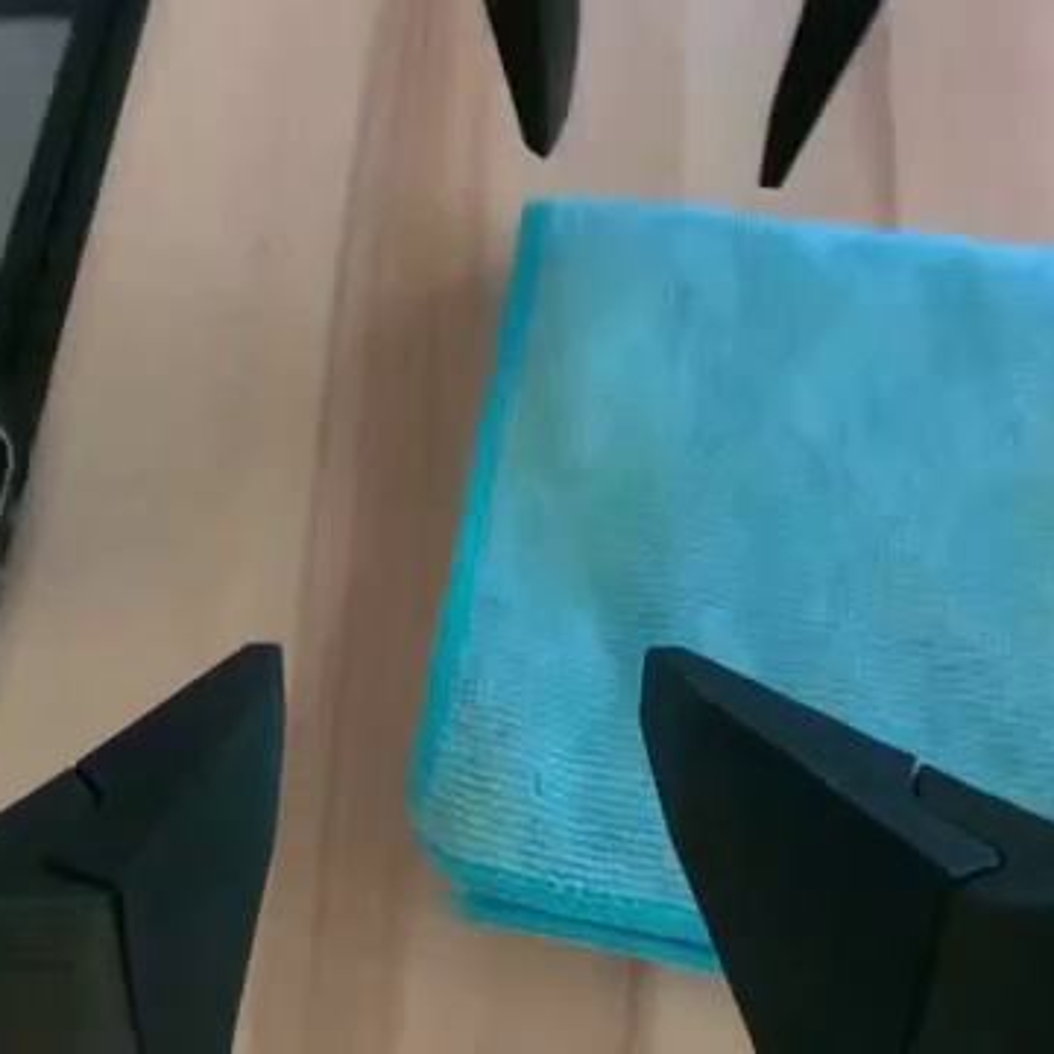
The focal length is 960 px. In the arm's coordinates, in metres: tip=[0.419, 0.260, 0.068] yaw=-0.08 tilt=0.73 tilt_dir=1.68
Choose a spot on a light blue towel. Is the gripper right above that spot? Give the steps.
Light blue towel: pixel (920, 469)
Going straight down, the gripper lands at: (518, 753)
Error right in the picture ≈ 0.079 m
Error up in the picture ≈ 0.053 m
Picture right, in the arm's axes = (cos(yaw), sin(yaw)) = (cos(-0.08), sin(-0.08)) = (0.997, -0.080)
Picture up, in the arm's axes = (-sin(yaw), cos(yaw)) = (0.080, 0.997)
Move = error right × picture right + error up × picture up = 0.079 × (0.997, -0.080) + 0.053 × (0.080, 0.997) = (0.083, 0.047) m
Goal = tip + move = (0.419, 0.260) + (0.083, 0.047) = (0.502, 0.307) m
Length of the move = √(0.083² + 0.047²) = 0.095 m
Lined up (within 0.02 m)? 0.095 ≥ 0.02, so no
